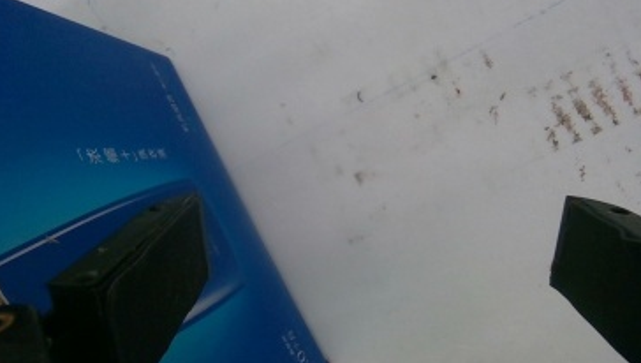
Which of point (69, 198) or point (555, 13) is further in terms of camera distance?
point (555, 13)

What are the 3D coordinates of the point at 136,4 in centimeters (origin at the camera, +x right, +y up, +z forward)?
(-12.4, 12.0, 26.5)

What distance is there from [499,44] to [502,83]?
0.022 m

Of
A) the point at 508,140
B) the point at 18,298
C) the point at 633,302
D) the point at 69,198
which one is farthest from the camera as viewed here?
the point at 508,140

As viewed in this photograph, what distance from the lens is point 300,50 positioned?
0.245m

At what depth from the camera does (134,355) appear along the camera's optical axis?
6.8 cm

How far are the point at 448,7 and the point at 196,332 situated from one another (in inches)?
8.62

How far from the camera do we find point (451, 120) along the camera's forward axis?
23.0cm

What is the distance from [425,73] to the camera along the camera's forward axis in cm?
23.0

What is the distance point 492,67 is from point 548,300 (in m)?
0.148

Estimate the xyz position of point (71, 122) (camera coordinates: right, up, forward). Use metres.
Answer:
(-0.100, 0.024, 0.158)

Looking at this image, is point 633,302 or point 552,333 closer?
point 633,302

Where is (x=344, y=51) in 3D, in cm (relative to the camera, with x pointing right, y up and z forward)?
(1.5, 8.1, 23.9)

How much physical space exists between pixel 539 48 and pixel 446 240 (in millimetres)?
126

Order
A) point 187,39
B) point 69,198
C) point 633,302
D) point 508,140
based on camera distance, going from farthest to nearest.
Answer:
point 187,39 > point 508,140 > point 69,198 > point 633,302

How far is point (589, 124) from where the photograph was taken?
0.698 ft

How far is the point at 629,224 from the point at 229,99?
0.232 metres

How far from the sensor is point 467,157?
23.0 cm

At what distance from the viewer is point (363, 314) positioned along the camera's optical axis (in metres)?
0.257

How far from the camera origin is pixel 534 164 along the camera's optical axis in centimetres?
22.2

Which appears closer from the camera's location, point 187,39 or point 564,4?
point 564,4

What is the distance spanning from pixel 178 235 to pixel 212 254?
127mm

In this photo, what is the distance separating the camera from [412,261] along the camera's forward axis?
0.246m
